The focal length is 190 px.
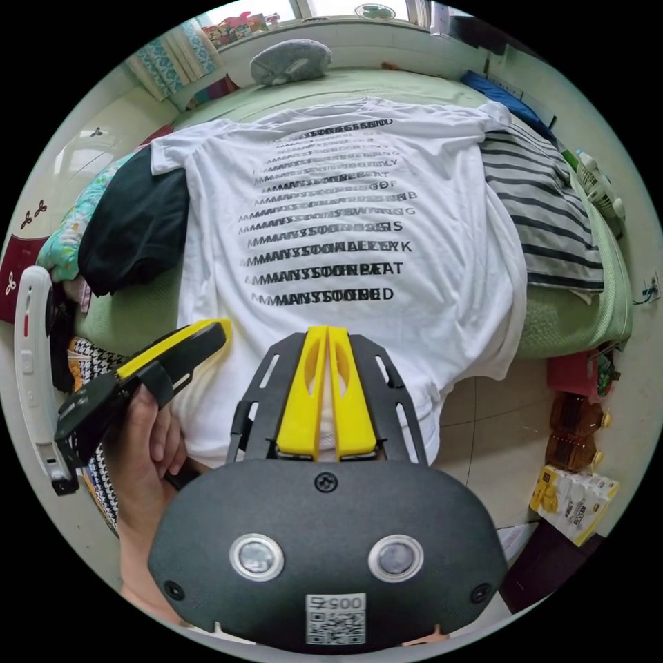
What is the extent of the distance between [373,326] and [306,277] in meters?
0.092

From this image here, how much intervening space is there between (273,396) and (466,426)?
2.720ft

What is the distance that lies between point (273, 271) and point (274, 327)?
0.068 metres

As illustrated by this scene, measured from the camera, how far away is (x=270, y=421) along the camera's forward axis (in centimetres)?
6.5

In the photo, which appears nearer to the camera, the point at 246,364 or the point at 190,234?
the point at 246,364

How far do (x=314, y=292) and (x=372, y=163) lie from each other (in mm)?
229

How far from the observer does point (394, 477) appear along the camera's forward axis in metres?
0.045

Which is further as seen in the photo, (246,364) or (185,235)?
(185,235)

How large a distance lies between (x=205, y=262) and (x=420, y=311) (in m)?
0.301

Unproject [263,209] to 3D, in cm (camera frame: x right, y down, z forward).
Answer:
(-10.5, -18.3, 23.7)

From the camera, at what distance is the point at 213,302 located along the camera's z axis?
0.225 m

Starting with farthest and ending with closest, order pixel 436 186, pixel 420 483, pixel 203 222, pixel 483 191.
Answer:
pixel 203 222 → pixel 436 186 → pixel 483 191 → pixel 420 483

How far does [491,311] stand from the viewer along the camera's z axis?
17.6 centimetres

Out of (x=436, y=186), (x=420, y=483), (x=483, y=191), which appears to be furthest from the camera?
(x=436, y=186)

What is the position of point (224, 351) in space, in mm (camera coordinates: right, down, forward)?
(-132, 20, 208)

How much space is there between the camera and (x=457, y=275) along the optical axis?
0.183 m

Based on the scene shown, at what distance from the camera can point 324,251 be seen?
0.677 ft

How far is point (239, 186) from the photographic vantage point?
250mm

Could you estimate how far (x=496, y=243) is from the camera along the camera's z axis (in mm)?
165

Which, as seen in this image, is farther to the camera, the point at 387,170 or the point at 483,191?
the point at 387,170

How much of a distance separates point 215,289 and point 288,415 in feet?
0.772

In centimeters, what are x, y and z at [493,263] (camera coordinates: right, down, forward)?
(18.5, -8.3, 17.0)

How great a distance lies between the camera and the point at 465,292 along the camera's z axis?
182 mm
